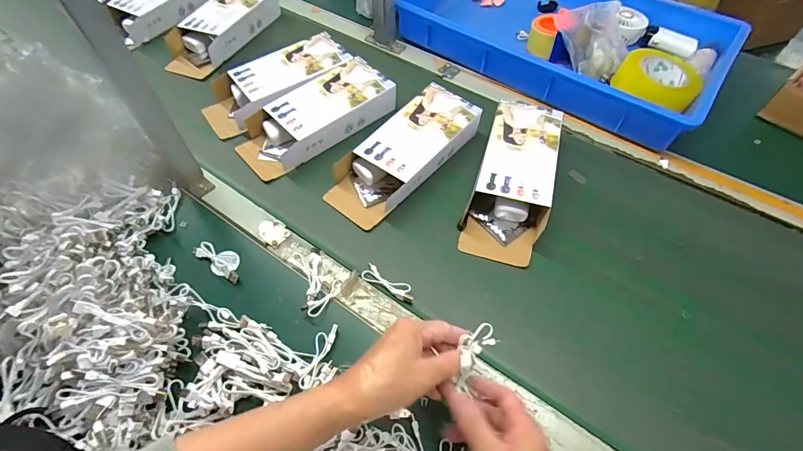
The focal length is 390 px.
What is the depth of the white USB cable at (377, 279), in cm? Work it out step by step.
Edges: (362, 271), (413, 299)
True span ≈ 7.3 cm
Apparent span = √((413 - 362)² + (299 - 271)²) = 58 px
Depth = focal length × true span / apparent span = 390 × 7.3 / 58 = 49.1 cm
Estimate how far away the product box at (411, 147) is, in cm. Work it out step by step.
Edges: (337, 211), (462, 97)
True span ≈ 24.9 cm
Apparent span = √((462 - 337)² + (211 - 97)²) = 169 px
Depth = focal length × true span / apparent span = 390 × 24.9 / 169 = 57.5 cm
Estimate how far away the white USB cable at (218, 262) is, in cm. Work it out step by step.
Edges: (192, 252), (238, 275)
True span ≈ 6.4 cm
Apparent span = √((238 - 192)² + (275 - 252)²) = 51 px
Depth = focal length × true span / apparent span = 390 × 6.4 / 51 = 48.9 cm
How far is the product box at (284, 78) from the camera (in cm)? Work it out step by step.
Edges: (207, 121), (330, 36)
True span ≈ 25.5 cm
Apparent span = √((330 - 207)² + (121 - 36)²) = 150 px
Depth = focal length × true span / apparent span = 390 × 25.5 / 150 = 66.3 cm
